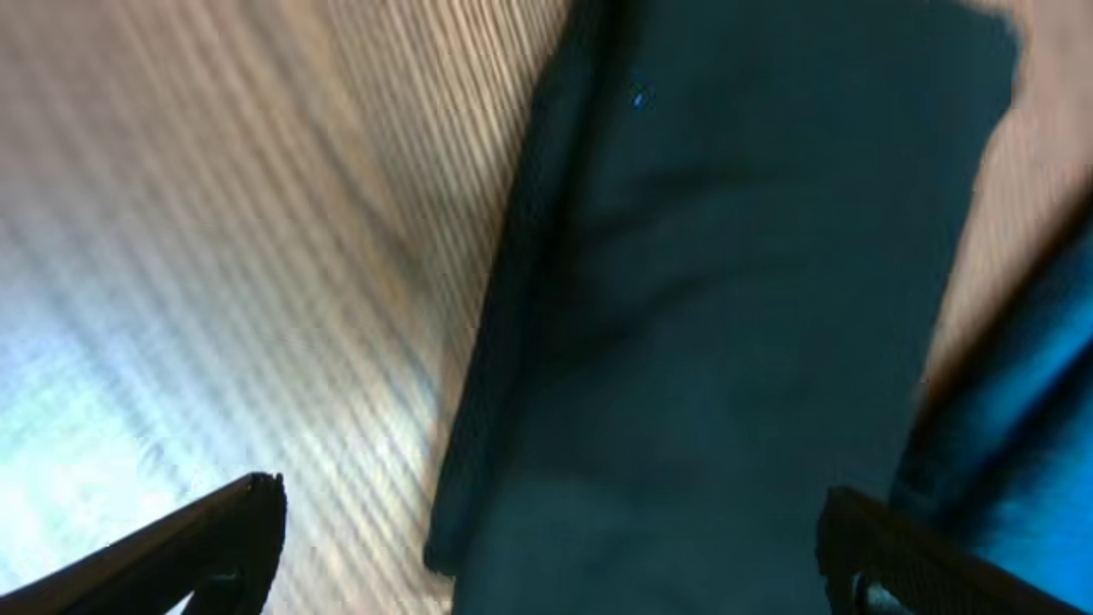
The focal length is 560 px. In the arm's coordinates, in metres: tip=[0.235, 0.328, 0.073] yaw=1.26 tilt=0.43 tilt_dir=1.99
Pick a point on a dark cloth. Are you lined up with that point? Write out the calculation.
Dark cloth: at (760, 130)
Going straight down, the gripper lands at: (457, 369)
Error right in the picture ≈ 0.108 m
Error up in the picture ≈ 0.080 m
Picture right, in the arm's axes = (cos(yaw), sin(yaw)) = (cos(1.26), sin(1.26)) = (0.306, 0.952)
Picture up, in the arm's axes = (-sin(yaw), cos(yaw)) = (-0.952, 0.306)
Move = error right · picture right + error up · picture up = 0.108 · (0.306, 0.952) + 0.080 · (-0.952, 0.306) = (-0.043, 0.127) m
New position = tip + move = (0.235, 0.328) + (-0.043, 0.127) = (0.192, 0.455) m
Length of the move = √((-0.043)² + 0.127²) = 0.134 m
Lined up (within 0.02 m)? 0.134 ≥ 0.02, so no
